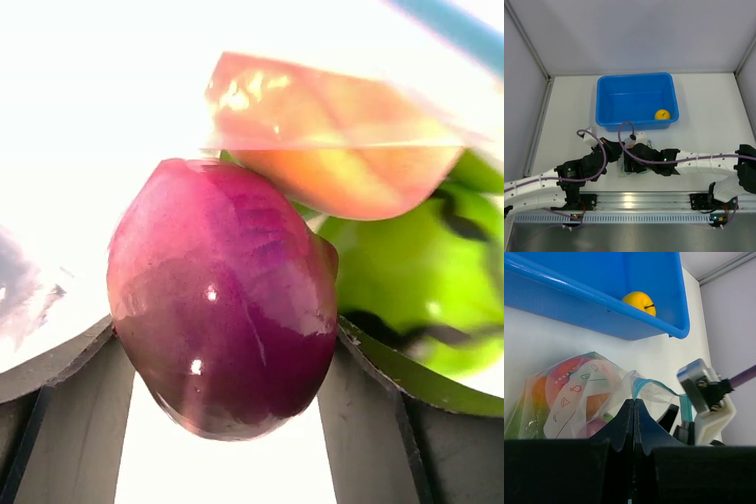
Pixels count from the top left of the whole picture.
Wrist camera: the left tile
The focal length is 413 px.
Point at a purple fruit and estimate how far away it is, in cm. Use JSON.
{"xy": [220, 299], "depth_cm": 8.9}
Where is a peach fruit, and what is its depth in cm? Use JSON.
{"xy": [340, 157], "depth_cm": 11.8}
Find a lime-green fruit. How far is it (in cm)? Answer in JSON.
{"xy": [435, 268], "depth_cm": 13.1}
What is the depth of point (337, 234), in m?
0.144
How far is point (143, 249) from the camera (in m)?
0.097
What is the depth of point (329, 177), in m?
0.120
